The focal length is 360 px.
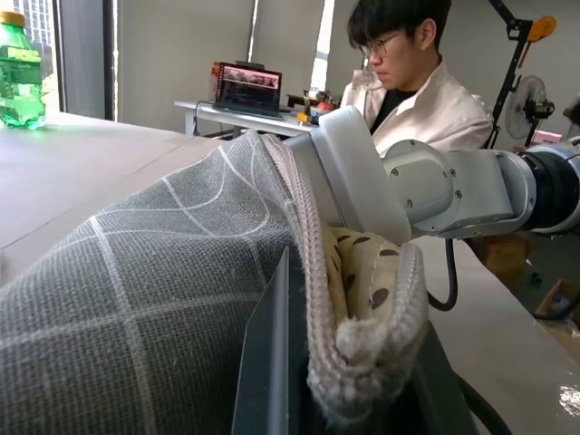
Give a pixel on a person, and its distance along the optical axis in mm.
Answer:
[408, 82], 915 mm

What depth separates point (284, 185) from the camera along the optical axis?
11.2cm

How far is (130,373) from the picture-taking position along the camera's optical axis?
0.069m

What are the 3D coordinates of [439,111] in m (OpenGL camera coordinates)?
(0.371, 0.272, -0.890)

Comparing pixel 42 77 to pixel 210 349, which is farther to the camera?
pixel 42 77

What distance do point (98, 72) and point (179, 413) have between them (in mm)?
1391

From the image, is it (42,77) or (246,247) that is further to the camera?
(42,77)

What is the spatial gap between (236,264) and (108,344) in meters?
0.034

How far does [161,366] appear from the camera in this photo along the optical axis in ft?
0.236

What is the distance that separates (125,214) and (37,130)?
23.96 inches

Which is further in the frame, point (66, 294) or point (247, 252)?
point (247, 252)

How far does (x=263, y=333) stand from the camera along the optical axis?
64mm

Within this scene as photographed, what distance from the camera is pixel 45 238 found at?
0.874 feet

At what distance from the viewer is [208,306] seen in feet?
0.266

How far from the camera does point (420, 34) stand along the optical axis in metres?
0.853

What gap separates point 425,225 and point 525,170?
0.092 meters

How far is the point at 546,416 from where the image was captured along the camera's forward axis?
0.596 ft

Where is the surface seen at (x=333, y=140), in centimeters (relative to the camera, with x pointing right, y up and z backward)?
(1.5, 2.8, -12.4)
